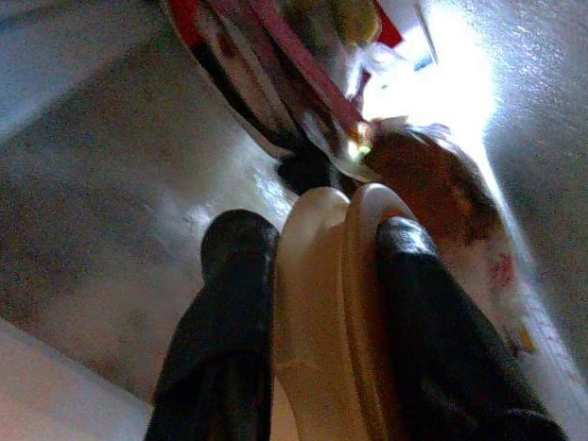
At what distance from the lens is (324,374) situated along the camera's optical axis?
0.071 meters

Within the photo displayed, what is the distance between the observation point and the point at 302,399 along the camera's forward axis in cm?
7.4

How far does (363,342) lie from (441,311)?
0.049 feet

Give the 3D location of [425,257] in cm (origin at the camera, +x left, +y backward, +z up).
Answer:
(-2.5, -7.4, -0.7)

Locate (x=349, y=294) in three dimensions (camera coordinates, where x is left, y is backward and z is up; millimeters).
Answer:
(-11, -74, -14)

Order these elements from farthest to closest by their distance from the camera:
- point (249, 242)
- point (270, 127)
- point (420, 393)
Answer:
point (270, 127)
point (249, 242)
point (420, 393)

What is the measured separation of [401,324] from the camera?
0.213 ft

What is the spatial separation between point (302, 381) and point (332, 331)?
0.011 metres

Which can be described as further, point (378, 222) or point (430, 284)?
point (378, 222)

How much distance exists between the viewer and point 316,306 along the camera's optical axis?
0.078m

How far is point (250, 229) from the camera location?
88 mm

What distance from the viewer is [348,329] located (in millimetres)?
71

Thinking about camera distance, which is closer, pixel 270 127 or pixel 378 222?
pixel 378 222

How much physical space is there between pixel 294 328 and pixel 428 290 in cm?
2.8

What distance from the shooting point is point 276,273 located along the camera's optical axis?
0.087m

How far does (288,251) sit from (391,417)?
0.041 meters

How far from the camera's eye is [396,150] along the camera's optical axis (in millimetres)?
301

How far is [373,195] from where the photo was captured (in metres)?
0.100

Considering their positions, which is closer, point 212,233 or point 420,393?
point 420,393

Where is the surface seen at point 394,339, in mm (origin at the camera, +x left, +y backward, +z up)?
(-18, -67, -21)

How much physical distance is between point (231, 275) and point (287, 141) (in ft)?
0.714

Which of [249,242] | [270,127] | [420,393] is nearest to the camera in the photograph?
[420,393]
